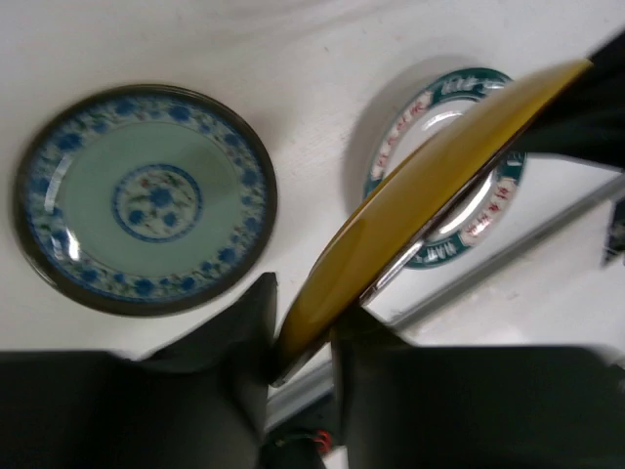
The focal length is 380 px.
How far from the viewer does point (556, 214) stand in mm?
452

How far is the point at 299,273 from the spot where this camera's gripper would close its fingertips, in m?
0.178

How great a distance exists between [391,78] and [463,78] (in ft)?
0.195

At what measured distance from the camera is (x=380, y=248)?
0.098 m

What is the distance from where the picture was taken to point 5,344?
0.250 m

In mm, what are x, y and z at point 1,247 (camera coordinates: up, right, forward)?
(-5, -186, 223)

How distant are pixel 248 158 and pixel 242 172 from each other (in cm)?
1.1

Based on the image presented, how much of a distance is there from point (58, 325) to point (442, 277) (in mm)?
353

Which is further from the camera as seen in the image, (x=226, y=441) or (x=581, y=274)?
(x=581, y=274)

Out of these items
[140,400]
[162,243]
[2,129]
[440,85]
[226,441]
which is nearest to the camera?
[140,400]

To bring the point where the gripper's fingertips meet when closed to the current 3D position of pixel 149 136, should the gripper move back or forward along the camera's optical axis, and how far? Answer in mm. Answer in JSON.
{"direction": "forward", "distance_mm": 71}

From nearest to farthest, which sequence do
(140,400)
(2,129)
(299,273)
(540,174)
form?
(140,400) → (2,129) → (299,273) → (540,174)

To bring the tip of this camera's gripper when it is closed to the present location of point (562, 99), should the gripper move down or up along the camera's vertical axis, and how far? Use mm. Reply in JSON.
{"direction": "up", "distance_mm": 67}

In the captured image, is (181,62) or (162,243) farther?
(162,243)

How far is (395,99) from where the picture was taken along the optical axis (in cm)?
29.0

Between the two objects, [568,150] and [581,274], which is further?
[581,274]

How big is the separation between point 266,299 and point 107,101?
0.153m

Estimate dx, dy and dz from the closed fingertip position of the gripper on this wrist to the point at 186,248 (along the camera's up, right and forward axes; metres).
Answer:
(0.010, -0.083, 0.113)

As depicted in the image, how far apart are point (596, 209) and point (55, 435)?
58.9 cm

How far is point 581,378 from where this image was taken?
3.2cm

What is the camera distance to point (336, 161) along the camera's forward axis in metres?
0.294

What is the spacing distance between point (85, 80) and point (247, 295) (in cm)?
17.0

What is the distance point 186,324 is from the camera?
303mm

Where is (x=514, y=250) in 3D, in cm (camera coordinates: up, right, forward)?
(-1.3, 23.6, 45.1)

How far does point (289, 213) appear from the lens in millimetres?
297

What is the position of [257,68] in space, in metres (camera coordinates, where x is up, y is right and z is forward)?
(0.107, -0.036, 0.239)

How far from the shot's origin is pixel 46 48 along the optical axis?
0.630 feet
